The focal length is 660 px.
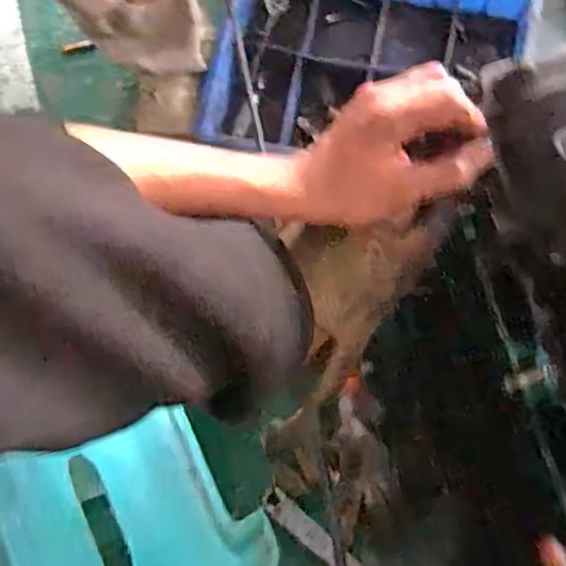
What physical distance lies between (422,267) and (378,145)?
0.101 meters

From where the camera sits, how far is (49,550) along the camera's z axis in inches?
21.59

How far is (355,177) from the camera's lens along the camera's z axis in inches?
14.96

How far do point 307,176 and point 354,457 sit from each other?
2.001 feet

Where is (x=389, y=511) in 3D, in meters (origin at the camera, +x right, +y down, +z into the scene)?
(0.144, 0.298, 0.905)

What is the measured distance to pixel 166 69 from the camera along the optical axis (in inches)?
35.81

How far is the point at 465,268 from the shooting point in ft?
1.429

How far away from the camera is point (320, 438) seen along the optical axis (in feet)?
3.006

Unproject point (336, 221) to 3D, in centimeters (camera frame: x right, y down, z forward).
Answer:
(3.3, -3.8, 40.1)

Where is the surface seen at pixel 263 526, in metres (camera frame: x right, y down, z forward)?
(-0.020, 0.308, 0.903)

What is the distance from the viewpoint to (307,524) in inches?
37.03

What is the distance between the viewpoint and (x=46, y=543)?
0.548 metres

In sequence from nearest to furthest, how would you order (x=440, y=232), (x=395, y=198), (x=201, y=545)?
(x=395, y=198)
(x=440, y=232)
(x=201, y=545)

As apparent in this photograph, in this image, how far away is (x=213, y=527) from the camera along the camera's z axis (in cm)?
83.3

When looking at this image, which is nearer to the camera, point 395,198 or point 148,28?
point 395,198

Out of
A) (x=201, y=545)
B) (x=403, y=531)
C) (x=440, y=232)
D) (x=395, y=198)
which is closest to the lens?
(x=395, y=198)

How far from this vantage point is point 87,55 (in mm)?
1027

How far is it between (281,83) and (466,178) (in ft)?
2.167

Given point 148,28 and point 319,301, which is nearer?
point 319,301

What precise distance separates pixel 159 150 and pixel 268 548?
679mm

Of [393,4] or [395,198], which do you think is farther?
[393,4]

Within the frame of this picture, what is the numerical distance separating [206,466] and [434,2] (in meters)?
0.717

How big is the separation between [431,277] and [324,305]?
0.074m
